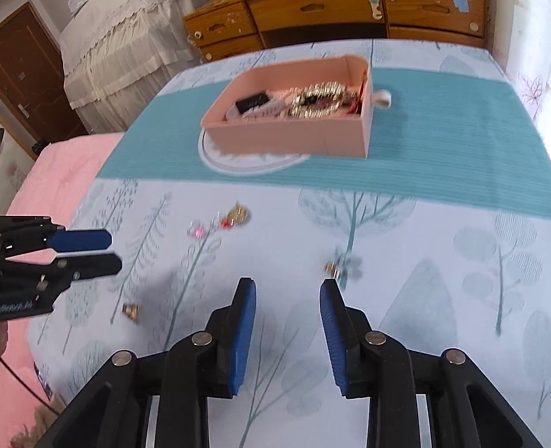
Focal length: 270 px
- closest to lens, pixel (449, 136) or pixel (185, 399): Pixel (185, 399).
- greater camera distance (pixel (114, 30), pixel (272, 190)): Pixel (114, 30).
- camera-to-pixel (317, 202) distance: 23 centimeters.
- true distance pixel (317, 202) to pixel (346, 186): 3 centimeters.
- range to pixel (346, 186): 23 centimeters.
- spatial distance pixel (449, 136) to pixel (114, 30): 167 centimeters.
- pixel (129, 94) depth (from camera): 131 centimeters.
